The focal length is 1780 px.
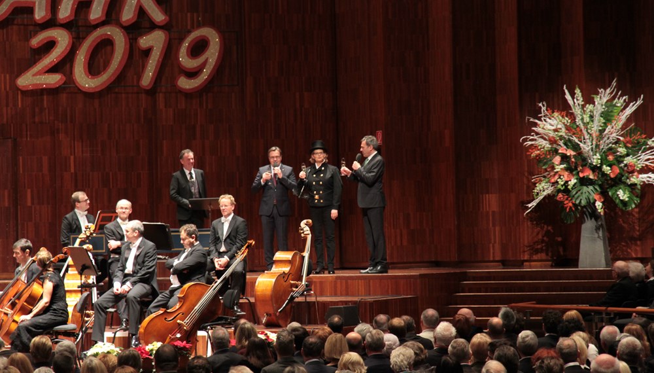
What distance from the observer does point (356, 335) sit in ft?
36.4

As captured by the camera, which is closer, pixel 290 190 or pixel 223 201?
pixel 223 201

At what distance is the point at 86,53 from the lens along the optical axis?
22.1 metres

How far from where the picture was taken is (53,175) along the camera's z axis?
72.4 feet

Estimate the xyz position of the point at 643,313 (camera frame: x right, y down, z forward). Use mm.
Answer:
(2821, 1132, 15883)

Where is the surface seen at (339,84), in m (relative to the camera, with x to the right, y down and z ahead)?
(0.17, -1.33, 23.16)

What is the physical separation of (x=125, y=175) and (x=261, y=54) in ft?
7.70

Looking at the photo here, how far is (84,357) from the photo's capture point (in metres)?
14.6

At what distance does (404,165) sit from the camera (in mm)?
22516

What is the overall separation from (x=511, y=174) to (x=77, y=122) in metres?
5.48

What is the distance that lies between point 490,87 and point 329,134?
85.3 inches

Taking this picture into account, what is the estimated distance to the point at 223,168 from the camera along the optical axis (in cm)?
2280

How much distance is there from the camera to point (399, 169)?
22516 mm

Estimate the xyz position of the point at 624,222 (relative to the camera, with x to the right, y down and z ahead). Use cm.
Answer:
(366, 44, 2191)

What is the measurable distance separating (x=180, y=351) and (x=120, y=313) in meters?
4.03

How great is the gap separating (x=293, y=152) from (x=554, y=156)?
13.0 ft

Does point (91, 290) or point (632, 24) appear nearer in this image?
point (91, 290)

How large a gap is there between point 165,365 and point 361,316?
334 inches

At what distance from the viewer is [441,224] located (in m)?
22.6

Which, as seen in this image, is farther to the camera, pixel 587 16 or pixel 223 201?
pixel 587 16

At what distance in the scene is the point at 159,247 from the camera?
18.1 metres
